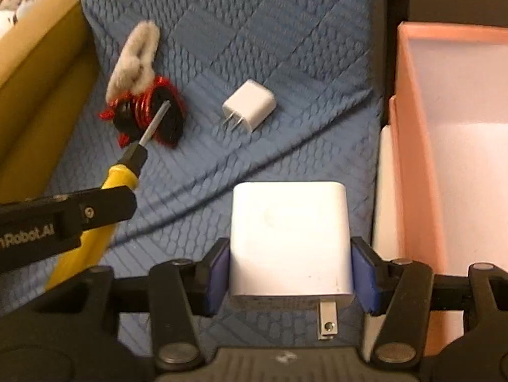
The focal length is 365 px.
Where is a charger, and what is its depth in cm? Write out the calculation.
Pixel: (290, 243)
Edge pixels: (291, 182), (291, 310)
Apparent span = 310 - 182 = 128 px
True span ≈ 4.9 cm
Distance = focal length × true span / apparent span = 365 × 4.9 / 128 = 14.0 cm
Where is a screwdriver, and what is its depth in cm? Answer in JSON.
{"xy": [123, 173], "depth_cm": 19.1}
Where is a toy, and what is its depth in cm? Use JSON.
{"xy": [147, 108], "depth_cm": 36.7}
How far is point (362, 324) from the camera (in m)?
0.247
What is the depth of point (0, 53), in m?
0.326
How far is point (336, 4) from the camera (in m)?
0.348
